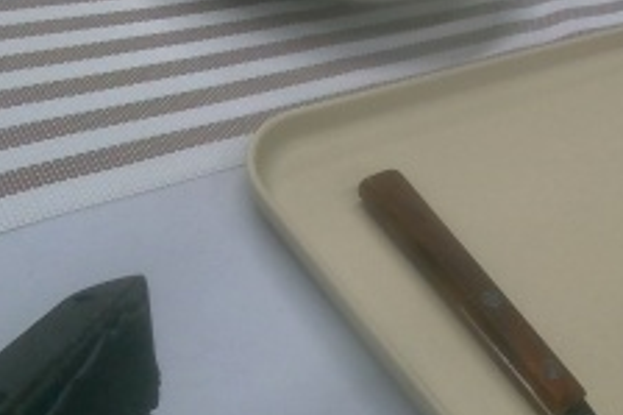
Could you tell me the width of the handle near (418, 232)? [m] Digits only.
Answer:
0.014
